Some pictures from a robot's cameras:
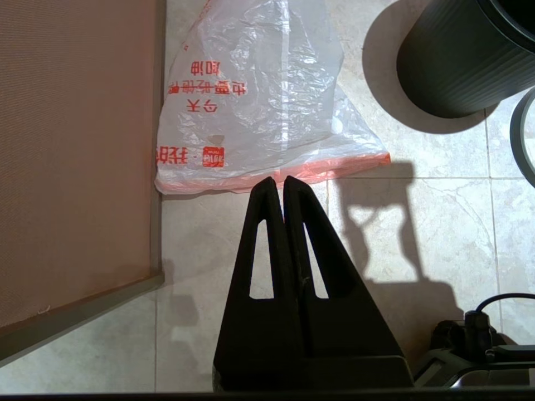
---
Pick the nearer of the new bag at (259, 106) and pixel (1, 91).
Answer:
Pixel (1, 91)
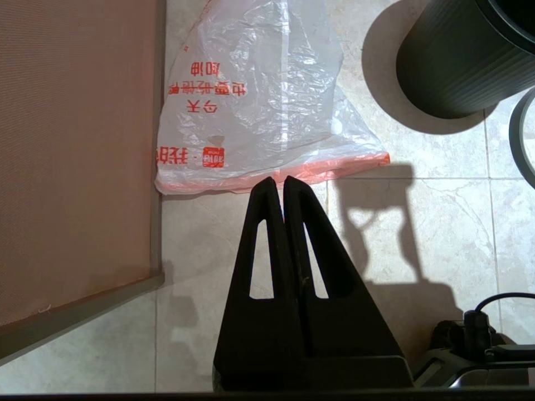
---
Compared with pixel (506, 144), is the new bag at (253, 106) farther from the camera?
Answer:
No
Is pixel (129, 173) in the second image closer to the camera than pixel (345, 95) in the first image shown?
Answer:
Yes
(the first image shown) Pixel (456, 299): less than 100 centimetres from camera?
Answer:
Yes
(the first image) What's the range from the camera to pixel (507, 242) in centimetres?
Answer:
68.9 centimetres
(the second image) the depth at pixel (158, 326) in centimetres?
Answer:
62.6 centimetres
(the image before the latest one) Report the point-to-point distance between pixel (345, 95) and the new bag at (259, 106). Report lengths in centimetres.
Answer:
16.9 centimetres
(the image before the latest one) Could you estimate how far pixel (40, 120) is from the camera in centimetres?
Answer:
27.8 centimetres
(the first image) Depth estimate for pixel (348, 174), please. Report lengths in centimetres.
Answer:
68.4 centimetres
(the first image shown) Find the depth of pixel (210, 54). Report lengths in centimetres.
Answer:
55.0 centimetres
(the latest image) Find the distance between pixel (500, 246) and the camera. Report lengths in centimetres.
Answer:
68.8 centimetres
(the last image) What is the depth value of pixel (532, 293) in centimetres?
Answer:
68.1 centimetres
